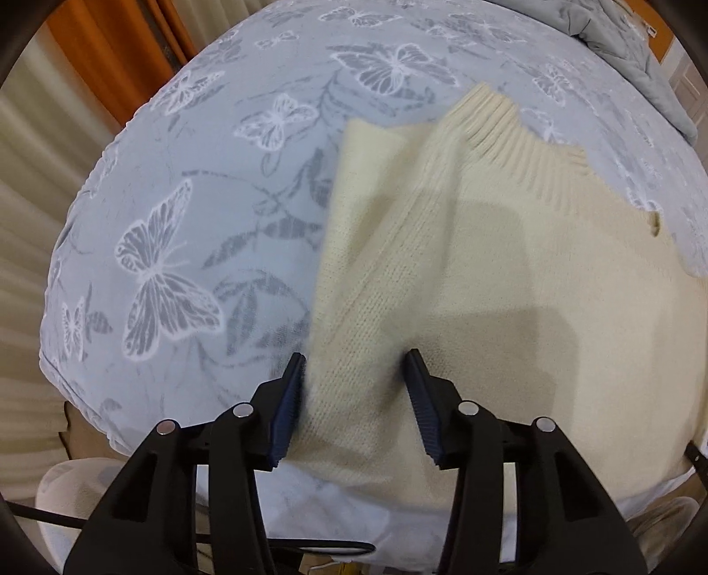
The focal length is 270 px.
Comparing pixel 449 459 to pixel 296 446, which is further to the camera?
pixel 296 446

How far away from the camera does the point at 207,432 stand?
2.64 inches

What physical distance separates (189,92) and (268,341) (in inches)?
12.32

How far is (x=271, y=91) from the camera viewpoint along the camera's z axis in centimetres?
20.3

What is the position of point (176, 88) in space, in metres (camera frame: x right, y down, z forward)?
(-0.234, -0.264, 0.228)

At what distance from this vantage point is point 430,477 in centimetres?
11.6

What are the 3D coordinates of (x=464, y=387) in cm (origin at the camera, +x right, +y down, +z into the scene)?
(5.8, 5.2, 12.8)

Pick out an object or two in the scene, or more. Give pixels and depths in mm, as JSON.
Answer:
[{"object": "bed", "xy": [199, 177], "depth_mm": 178}]

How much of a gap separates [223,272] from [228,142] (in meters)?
0.118

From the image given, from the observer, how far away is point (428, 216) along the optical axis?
0.452 ft

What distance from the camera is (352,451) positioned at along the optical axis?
112mm

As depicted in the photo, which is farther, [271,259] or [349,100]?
[349,100]

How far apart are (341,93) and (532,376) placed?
0.260 metres

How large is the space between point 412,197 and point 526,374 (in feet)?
0.393

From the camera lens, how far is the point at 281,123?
188mm

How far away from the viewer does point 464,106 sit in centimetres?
17.5

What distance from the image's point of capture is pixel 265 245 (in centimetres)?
16.0

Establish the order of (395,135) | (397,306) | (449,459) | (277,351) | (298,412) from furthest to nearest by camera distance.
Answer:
(395,135), (277,351), (397,306), (298,412), (449,459)
